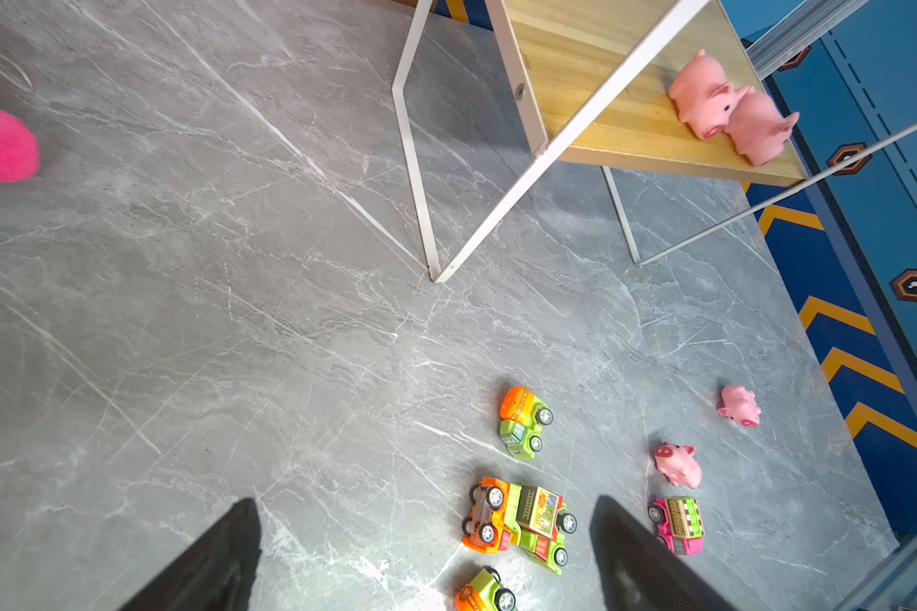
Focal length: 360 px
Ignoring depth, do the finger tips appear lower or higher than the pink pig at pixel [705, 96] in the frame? lower
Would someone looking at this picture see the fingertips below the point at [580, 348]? yes
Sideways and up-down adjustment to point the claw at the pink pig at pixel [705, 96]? right: 0.177m, up: 0.101m
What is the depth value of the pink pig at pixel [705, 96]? 0.229m
